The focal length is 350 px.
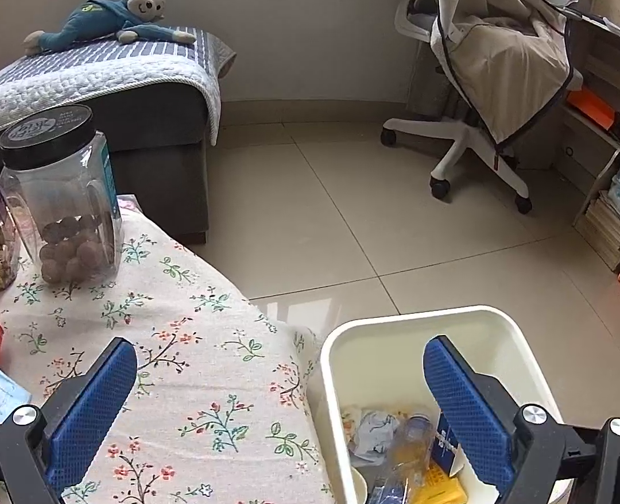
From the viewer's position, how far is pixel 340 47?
1104mm

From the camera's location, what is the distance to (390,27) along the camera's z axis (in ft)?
3.577

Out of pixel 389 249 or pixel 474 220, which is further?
pixel 474 220

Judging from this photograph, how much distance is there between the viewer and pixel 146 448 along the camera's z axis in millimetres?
210

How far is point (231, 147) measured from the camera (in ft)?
3.467

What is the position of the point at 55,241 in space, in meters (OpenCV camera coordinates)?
(-0.233, -0.009, 0.266)

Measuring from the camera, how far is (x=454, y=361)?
96mm

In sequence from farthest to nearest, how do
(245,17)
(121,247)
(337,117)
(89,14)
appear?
(337,117)
(245,17)
(89,14)
(121,247)

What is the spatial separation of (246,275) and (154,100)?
0.375m

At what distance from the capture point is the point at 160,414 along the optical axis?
0.760ft

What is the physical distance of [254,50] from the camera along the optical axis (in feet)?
3.345

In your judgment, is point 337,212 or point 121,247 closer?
point 121,247

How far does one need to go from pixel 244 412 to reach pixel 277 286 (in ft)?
1.464

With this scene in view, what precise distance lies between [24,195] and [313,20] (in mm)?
1096

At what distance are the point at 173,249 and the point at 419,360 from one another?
300 millimetres

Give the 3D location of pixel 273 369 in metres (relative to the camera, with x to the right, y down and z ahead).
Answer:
(-0.029, 0.096, 0.277)

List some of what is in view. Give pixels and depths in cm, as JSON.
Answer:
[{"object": "white bin", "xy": [419, 327], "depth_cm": 33.4}]

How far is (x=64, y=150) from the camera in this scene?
0.724ft
